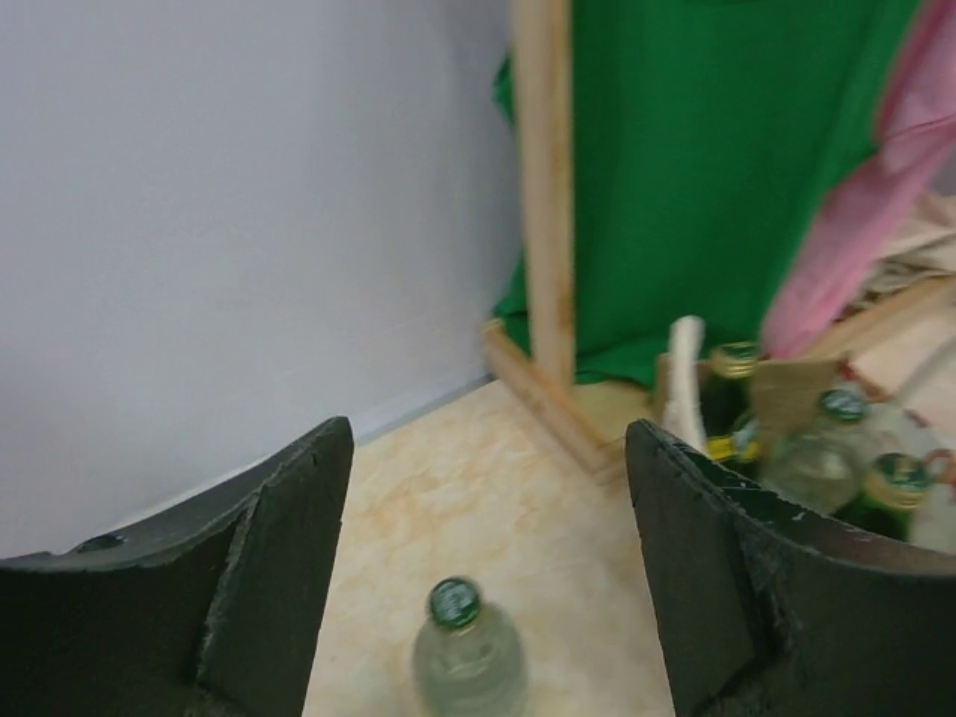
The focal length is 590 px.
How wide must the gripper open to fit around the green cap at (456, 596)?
2.6 centimeters.
